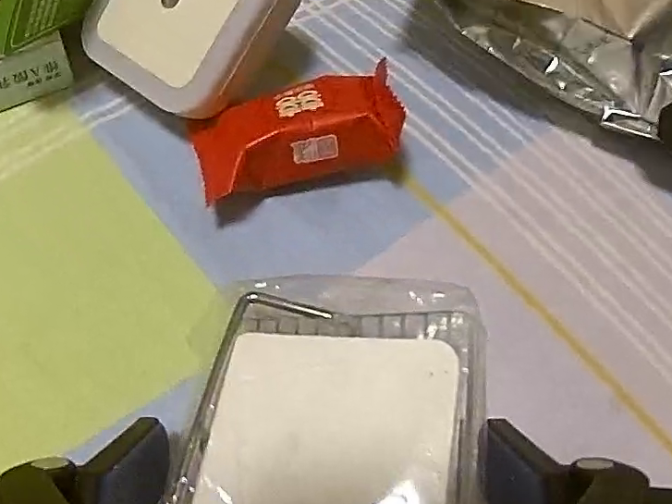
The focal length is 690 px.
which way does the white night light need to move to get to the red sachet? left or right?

right

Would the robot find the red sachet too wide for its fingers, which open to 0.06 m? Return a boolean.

false

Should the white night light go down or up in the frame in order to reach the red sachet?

down

